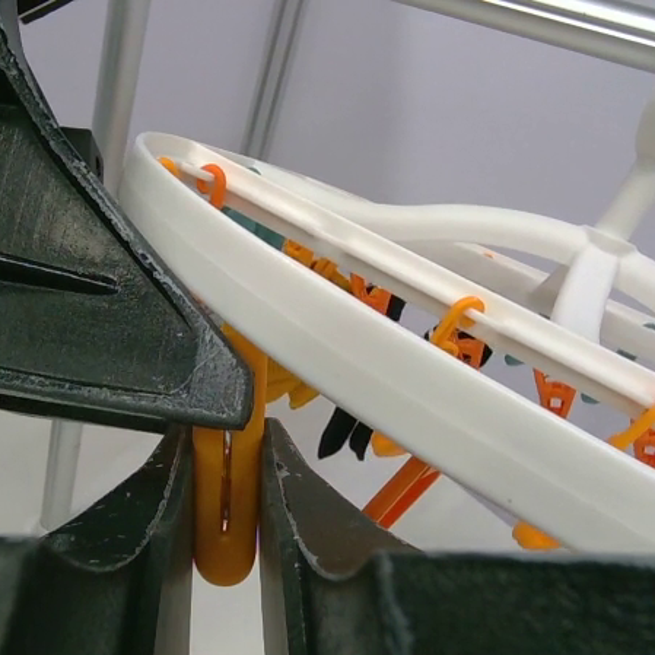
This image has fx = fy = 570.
- Depth to the orange peg at (226,504), please.
[A] 11.8 centimetres
[B] 22.4 centimetres
[C] 6.3 centimetres
- [A] 11.8 centimetres
